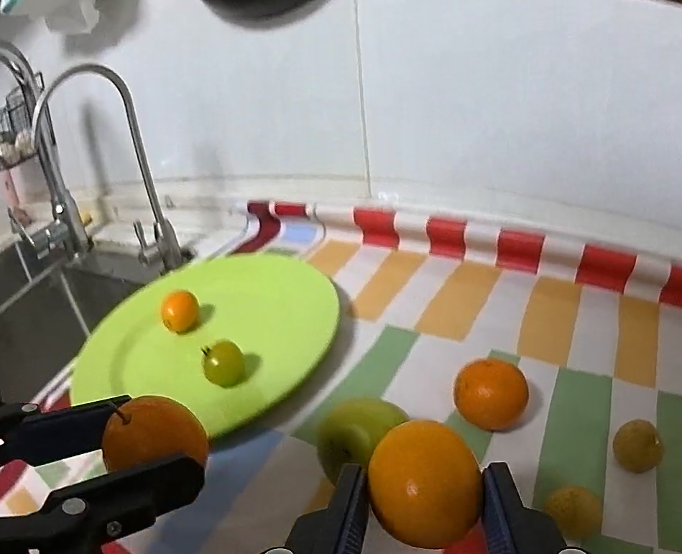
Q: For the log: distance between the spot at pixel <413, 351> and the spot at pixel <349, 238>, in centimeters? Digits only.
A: 18.3
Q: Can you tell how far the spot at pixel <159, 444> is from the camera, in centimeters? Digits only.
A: 13.0
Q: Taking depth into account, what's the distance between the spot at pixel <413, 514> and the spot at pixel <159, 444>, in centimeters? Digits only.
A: 8.6
